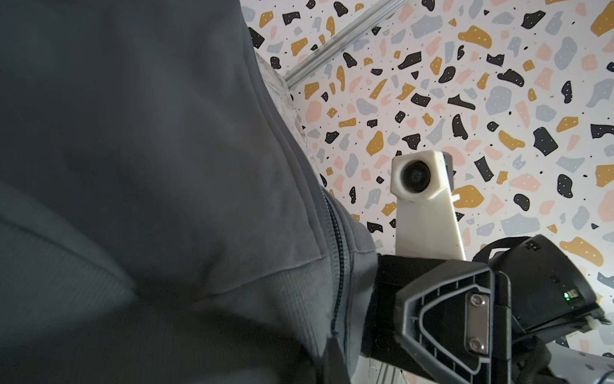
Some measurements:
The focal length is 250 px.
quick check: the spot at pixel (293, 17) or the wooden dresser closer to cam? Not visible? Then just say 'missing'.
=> missing
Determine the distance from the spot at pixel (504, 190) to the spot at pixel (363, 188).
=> 32.4 cm
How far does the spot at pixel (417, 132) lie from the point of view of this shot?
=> 63.9 cm
